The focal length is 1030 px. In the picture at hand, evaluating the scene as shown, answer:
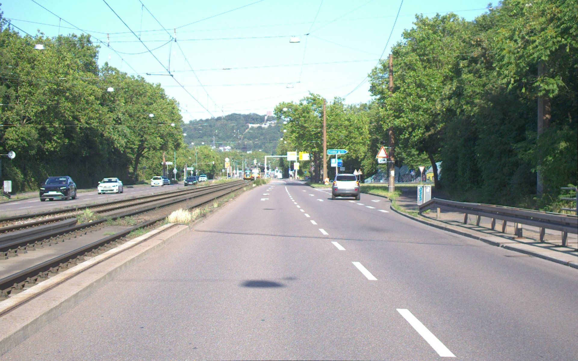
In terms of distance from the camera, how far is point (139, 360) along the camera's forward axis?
319 inches

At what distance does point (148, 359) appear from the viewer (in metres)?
8.20

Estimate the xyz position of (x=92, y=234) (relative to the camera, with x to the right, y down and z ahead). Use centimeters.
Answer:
(-470, 139, 2491)

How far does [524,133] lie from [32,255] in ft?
87.2

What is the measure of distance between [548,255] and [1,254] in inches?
385

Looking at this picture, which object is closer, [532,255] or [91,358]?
[91,358]

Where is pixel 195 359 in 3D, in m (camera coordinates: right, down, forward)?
(-0.73, 1.44, 8.20)

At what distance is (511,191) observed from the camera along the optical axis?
42088 mm

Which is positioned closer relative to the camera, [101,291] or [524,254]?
[101,291]

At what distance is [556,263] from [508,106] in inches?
935

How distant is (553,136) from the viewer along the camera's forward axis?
3589 centimetres

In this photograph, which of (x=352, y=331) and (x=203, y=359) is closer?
(x=203, y=359)

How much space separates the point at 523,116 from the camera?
134 feet

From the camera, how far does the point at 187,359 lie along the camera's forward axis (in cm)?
817

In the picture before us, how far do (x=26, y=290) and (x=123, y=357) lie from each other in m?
4.51

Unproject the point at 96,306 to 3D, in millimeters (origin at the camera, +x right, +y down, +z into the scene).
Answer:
(-2072, 1399, 11185)

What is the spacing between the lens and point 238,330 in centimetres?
977

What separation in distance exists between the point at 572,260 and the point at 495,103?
85.7 feet

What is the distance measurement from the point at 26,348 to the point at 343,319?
3.36 metres

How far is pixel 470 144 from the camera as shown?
55.0 metres

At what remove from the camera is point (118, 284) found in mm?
13313

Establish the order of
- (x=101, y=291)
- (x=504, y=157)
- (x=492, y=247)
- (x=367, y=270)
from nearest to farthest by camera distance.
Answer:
(x=101, y=291), (x=367, y=270), (x=492, y=247), (x=504, y=157)

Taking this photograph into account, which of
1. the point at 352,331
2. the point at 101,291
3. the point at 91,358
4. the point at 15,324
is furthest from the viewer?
the point at 101,291
